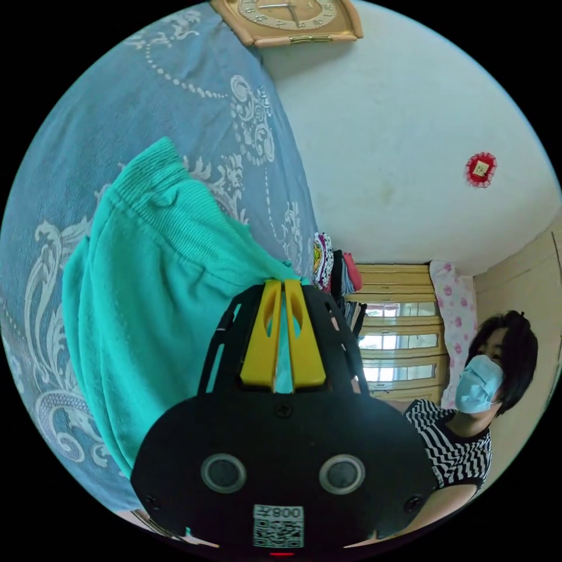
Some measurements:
The spot at pixel [417, 374] — depth, in centimetres? Roughly is fine.
Around 157 cm.
What's the straight distance from the spot at pixel [425, 328] over to the spot at pixel [413, 392], in centimetres? Roughly is fine.
My estimate is 89 cm.
So how far away from us is the spot at pixel [418, 287] in this picture, in centimetres? Roughly is fine.
Its depth is about 179 cm.
